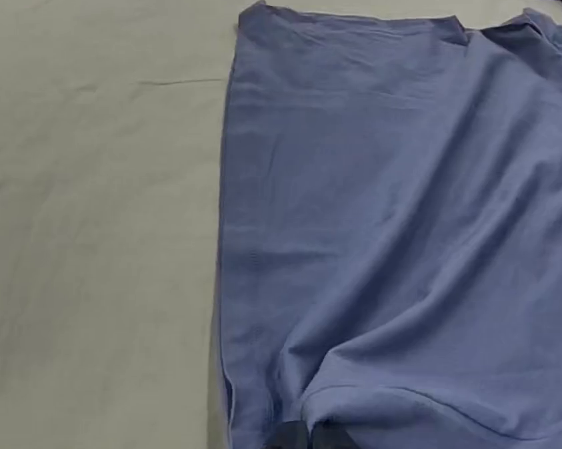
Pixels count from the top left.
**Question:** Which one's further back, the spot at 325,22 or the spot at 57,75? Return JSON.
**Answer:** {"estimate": "spot at 325,22"}

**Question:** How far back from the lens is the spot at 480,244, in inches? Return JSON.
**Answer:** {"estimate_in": 8.5}

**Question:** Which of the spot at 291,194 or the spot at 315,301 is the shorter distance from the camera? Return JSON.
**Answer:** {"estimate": "spot at 315,301"}

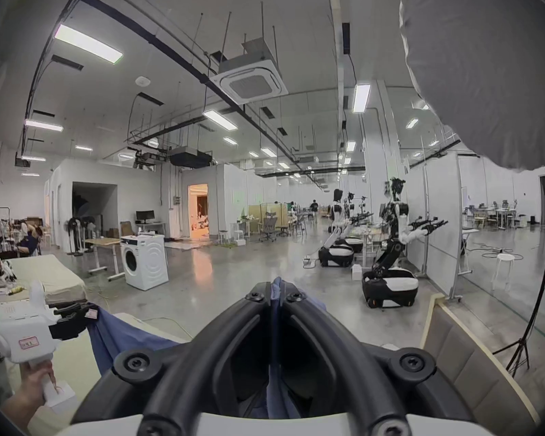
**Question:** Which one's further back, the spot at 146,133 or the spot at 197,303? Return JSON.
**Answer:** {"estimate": "spot at 146,133"}

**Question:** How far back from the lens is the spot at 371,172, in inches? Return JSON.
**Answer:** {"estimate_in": 205.1}

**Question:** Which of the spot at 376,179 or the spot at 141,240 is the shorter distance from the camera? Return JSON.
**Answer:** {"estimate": "spot at 141,240"}

